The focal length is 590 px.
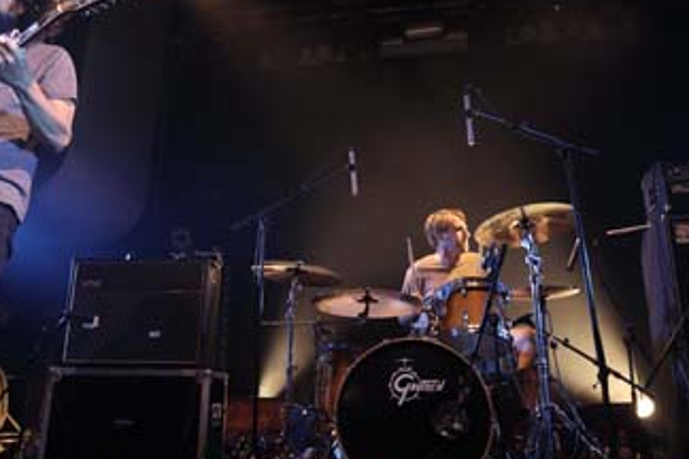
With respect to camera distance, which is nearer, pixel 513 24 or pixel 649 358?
pixel 649 358

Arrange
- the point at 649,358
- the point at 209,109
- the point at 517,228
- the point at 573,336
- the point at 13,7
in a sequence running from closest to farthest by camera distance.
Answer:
1. the point at 13,7
2. the point at 517,228
3. the point at 649,358
4. the point at 573,336
5. the point at 209,109

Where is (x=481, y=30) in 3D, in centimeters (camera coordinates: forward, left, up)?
(581, -136, 197)

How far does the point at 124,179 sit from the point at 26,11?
3043mm

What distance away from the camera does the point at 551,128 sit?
18.5ft

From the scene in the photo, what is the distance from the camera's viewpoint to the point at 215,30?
637 cm

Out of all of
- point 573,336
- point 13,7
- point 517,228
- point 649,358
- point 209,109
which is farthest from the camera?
point 209,109

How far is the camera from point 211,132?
6.21 metres

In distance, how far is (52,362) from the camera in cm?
389

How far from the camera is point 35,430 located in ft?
12.4

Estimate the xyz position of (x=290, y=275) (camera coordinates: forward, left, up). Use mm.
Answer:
(3783, 345, -294)

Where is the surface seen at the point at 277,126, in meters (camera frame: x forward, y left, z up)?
(6.19, 0.70, 1.08)

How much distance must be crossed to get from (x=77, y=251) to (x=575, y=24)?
503cm

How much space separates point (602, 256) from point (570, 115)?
142 centimetres

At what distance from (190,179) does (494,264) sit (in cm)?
387

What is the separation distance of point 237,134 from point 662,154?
4113 mm

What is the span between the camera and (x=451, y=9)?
19.1ft

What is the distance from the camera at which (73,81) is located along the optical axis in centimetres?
215

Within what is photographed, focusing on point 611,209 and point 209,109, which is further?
point 209,109

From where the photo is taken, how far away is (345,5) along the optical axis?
19.6ft

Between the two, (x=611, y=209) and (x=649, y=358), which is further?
(x=611, y=209)

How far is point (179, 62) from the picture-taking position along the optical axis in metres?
6.42

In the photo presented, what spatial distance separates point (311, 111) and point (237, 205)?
1.25 metres
